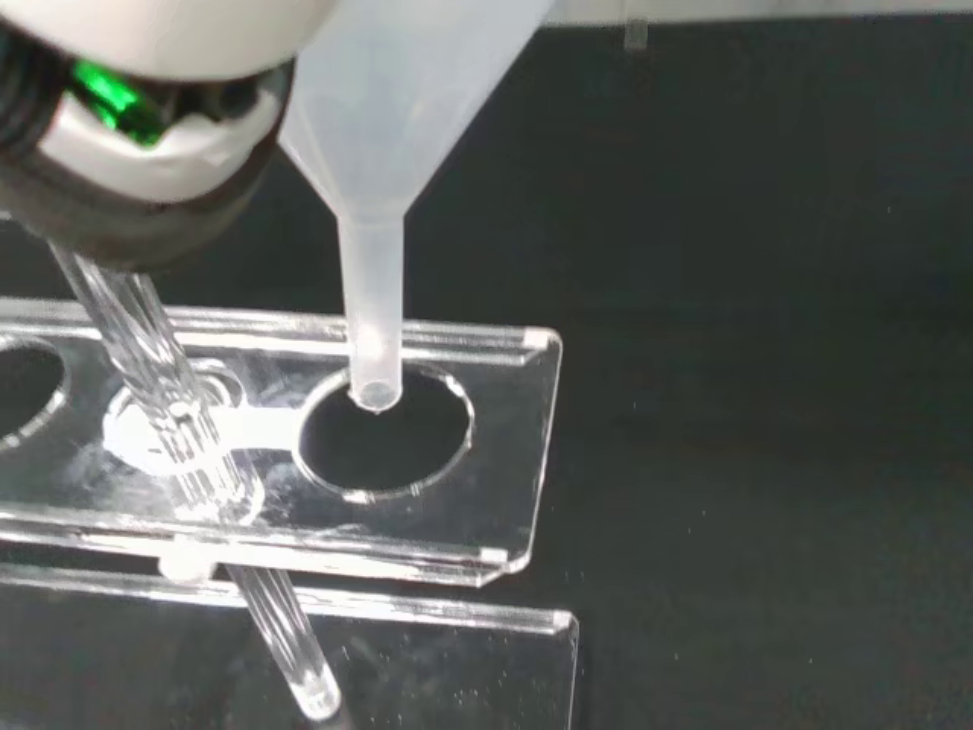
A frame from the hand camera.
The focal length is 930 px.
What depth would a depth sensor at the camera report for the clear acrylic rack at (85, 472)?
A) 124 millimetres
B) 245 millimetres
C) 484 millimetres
B
